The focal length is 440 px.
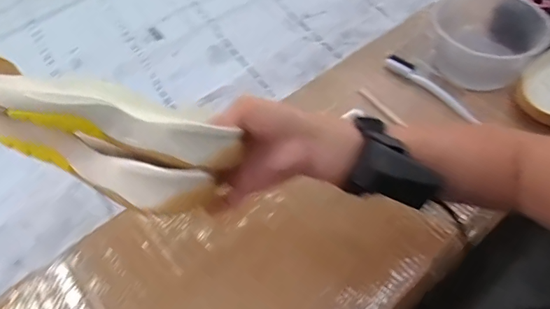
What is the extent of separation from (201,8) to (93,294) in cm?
48.5

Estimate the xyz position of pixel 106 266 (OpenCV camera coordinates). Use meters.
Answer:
(-0.163, 0.107, 0.446)

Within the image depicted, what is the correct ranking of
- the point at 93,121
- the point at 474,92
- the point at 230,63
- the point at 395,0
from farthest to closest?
the point at 395,0 → the point at 230,63 → the point at 474,92 → the point at 93,121

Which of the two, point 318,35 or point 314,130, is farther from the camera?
point 318,35

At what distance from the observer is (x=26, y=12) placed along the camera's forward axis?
0.840 metres

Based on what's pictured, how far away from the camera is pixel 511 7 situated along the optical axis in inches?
21.64

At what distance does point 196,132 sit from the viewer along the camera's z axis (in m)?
0.319

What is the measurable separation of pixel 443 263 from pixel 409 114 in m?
0.184

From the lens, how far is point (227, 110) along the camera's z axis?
0.355 m

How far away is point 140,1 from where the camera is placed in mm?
740

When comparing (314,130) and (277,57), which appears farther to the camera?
(277,57)

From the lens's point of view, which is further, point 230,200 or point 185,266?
point 185,266

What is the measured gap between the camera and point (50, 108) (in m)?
0.299

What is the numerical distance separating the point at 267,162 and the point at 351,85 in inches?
9.63

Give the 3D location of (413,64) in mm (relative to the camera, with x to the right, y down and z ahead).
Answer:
(187, -121, 571)

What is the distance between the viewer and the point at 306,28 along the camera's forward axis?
692 mm

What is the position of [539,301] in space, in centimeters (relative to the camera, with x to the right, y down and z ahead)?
(47.7, 26.3, 79.3)

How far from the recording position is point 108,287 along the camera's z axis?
436mm

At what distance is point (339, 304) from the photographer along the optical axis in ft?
1.374

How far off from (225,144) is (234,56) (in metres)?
0.371

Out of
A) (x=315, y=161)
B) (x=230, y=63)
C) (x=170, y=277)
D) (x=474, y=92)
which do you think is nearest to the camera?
(x=315, y=161)

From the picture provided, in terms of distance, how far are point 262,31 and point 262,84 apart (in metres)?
0.112

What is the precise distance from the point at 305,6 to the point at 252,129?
439 millimetres
